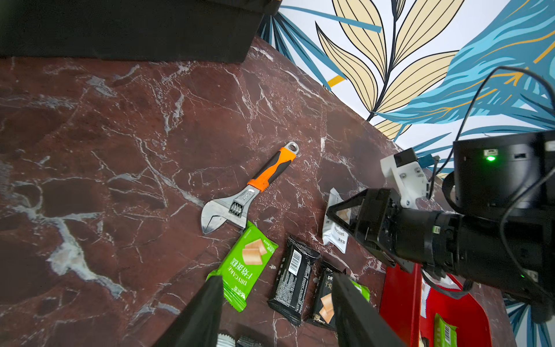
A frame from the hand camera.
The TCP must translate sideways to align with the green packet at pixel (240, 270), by 4 centimeters to the left.
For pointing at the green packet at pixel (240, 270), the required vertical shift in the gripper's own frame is down.
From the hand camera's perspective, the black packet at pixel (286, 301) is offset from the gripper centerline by 15 centimeters down.
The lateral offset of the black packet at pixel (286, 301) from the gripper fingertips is 1 centimeter to the right.
